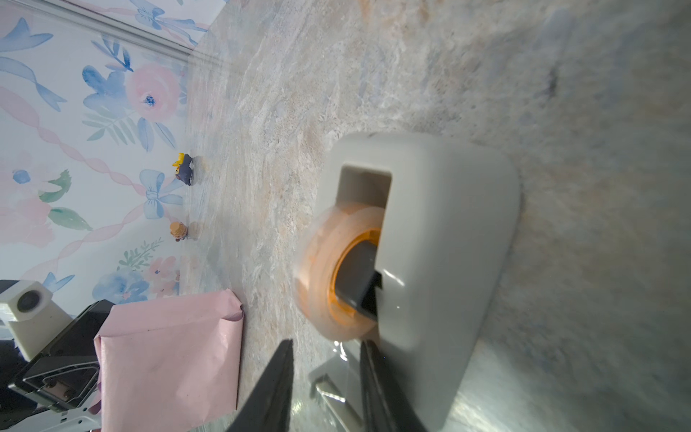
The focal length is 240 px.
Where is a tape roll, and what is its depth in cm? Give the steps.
Location: (349, 224)
Edges: (331, 339), (341, 204)
Size in pixels = sqrt((341 - 331)^2 + (339 - 204)^2) = 135 px
Real size: about 4.4 cm
Depth = focal length * real size / size in pixels = 240 * 4.4 / 135 = 7.8 cm
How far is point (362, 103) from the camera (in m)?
0.15
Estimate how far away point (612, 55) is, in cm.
6.9
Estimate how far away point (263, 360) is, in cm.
25.7
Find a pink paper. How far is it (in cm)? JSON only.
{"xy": [166, 344], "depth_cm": 25.5}
